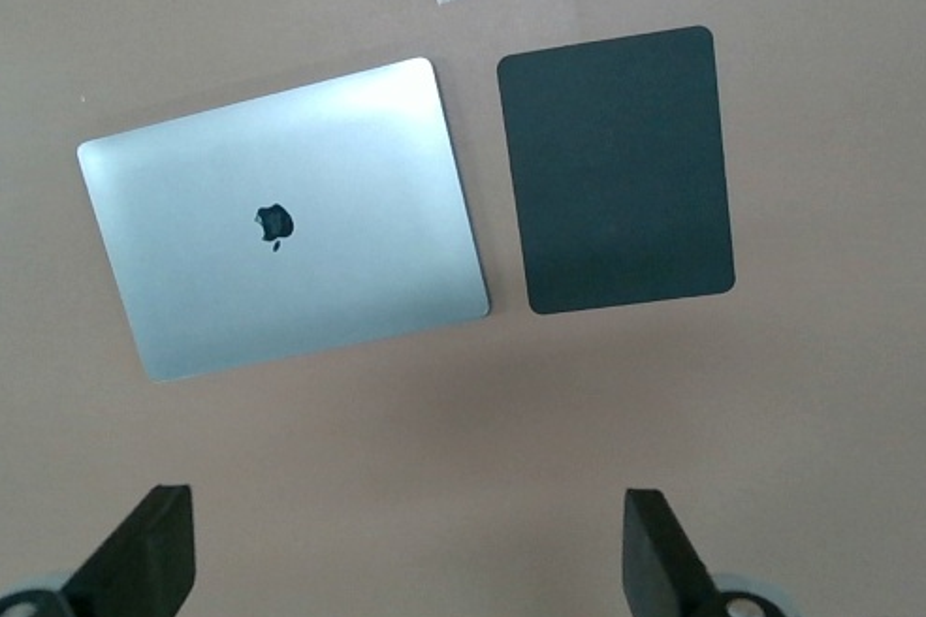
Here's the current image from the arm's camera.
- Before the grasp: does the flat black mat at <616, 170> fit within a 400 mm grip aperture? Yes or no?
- Yes.
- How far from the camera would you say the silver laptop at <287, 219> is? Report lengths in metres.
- Around 0.582 m.
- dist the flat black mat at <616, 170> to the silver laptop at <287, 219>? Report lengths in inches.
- I get 10.3 in.
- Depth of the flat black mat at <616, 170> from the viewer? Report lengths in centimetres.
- Roughly 56.4 cm from the viewpoint.
